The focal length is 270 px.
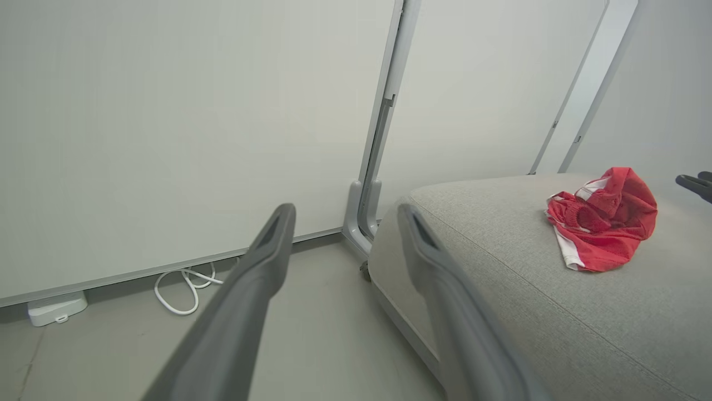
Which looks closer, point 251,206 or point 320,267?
point 251,206

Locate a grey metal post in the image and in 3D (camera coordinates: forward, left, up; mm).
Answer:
(360, 212), at (899, -18, -69)

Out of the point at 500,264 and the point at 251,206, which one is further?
the point at 251,206

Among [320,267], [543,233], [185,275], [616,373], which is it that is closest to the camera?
[616,373]

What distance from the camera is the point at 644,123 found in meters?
1.020

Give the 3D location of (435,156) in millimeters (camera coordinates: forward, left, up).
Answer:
(967, -283, 123)

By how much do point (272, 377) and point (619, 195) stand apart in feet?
2.157

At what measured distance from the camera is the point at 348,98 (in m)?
0.680

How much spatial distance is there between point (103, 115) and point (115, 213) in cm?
18.9

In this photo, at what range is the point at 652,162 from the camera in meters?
1.011

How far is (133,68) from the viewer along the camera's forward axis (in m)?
0.433

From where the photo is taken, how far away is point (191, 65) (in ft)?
1.560

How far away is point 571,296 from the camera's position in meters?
0.340

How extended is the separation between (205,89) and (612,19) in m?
1.541

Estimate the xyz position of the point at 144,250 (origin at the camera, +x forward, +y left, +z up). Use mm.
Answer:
(572, 451, -126)

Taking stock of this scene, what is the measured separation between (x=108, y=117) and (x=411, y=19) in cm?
67.2

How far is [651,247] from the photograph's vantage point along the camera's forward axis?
455 mm

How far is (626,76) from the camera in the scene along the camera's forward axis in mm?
1054
